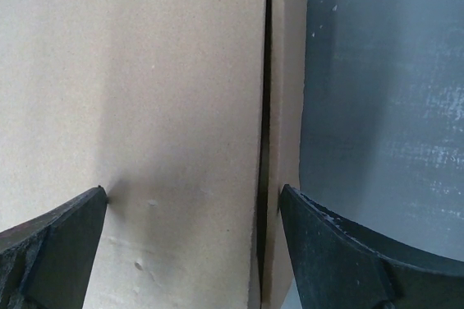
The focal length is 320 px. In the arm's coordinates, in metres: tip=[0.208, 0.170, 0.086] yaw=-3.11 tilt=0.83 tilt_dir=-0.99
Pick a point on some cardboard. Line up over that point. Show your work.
Cardboard: at (112, 73)
Spot straight below the gripper: (193, 193)
Offset right in the image ≈ -0.045 m
Offset up in the image ≈ 0.054 m
Image right, in the arm's axes = (cos(yaw), sin(yaw)) = (cos(-3.11), sin(-3.11)) = (-1.000, -0.032)
Image up, in the arm's axes = (-sin(yaw), cos(yaw)) = (0.032, -1.000)
Move = offset right · image right + offset up · image up = -0.045 · (-1.000, -0.032) + 0.054 · (0.032, -1.000) = (0.047, -0.053) m
Target = tip + move = (0.208, 0.170) + (0.047, -0.053) = (0.255, 0.117) m
Length of the move = √(0.047² + (-0.053)²) = 0.071 m
Already lined up (within 0.02 m)? 0.071 ≥ 0.02, so no
